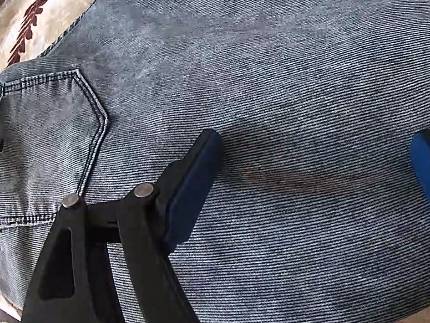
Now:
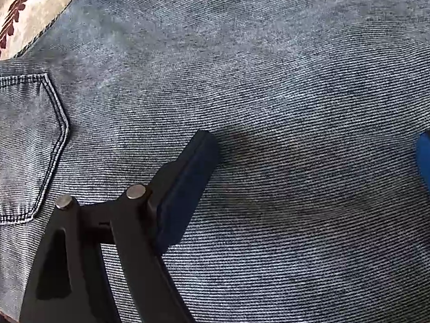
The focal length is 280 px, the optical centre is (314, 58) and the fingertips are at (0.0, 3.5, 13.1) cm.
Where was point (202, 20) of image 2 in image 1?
[239, 8]
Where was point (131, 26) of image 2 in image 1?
[165, 18]
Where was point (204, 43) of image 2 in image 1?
[243, 27]
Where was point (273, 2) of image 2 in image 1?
out of view
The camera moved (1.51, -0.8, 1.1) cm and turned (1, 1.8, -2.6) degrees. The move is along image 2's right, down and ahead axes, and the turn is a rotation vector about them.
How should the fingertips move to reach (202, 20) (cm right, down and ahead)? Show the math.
In image 1: (239, 8)
Lens distortion: too large to triangulate
Depth by eye ≈ 14.4 cm
Right of the camera ≈ -6.2 cm
Down from the camera ≈ -2.1 cm
From the fingertips = (right, down, depth) - fingertips = (-6.2, -2.1, 14.4) - (0.0, 3.5, 13.1) = (-6.2, -5.6, 1.3) cm
Between the fingers? no
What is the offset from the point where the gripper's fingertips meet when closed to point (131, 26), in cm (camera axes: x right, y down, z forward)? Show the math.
In image 1: (165, 18)
Lens distortion: too large to triangulate
Depth by eye ≈ 14.3 cm
Right of the camera ≈ -11.2 cm
Down from the camera ≈ -2.0 cm
From the fingertips = (right, down, depth) - fingertips = (-11.2, -2.0, 14.3) - (0.0, 3.5, 13.1) = (-11.2, -5.5, 1.2) cm
Between the fingers? no
